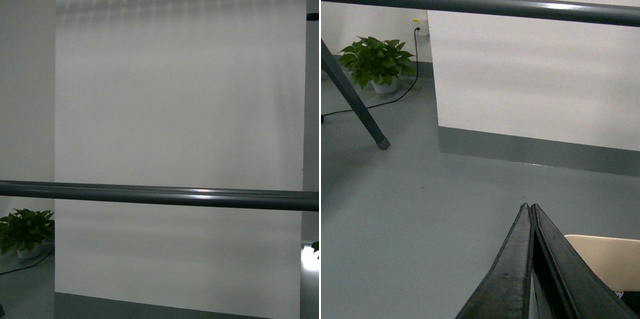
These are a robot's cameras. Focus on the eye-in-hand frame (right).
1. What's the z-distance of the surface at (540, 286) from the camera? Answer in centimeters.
8.1 cm
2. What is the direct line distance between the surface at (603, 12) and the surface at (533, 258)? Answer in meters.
0.407 m
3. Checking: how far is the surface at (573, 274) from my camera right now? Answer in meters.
0.064 m
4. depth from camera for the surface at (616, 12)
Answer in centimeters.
36.4 cm
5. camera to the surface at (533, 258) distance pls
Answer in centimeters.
8.0 cm
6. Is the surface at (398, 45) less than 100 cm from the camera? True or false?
false
